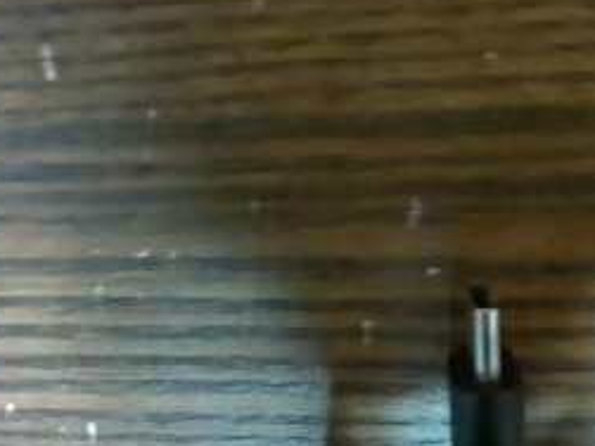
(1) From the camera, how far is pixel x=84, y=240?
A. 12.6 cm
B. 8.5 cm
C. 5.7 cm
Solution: B. 8.5 cm
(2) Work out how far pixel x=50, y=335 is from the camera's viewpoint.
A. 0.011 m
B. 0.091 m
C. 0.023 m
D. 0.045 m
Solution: B. 0.091 m
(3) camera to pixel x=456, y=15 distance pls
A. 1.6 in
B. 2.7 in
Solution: B. 2.7 in
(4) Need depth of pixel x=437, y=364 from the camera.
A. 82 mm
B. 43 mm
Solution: A. 82 mm
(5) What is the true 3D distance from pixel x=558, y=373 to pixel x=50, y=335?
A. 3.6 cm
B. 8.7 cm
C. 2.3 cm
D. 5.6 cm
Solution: D. 5.6 cm
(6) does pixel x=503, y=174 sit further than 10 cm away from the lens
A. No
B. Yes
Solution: A. No
